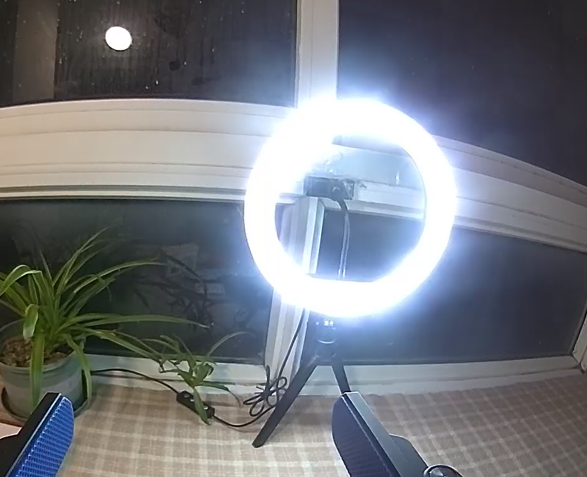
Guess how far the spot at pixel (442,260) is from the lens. 27.0 inches, roughly.
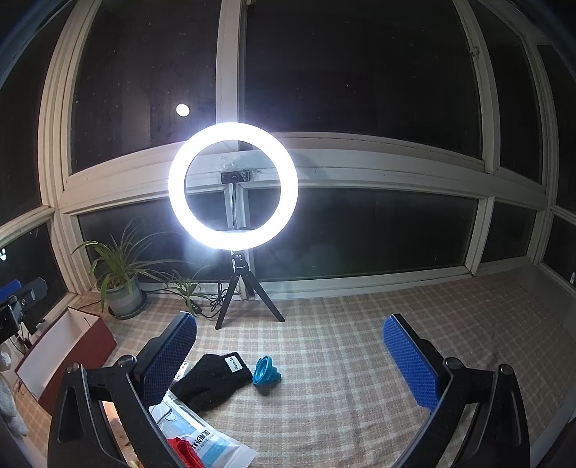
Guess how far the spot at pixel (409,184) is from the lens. 22.2 inches, roughly.
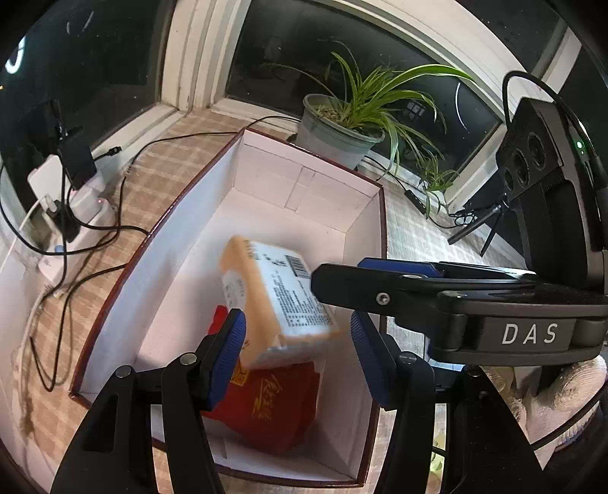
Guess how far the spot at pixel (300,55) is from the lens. 13.2 inches, roughly.
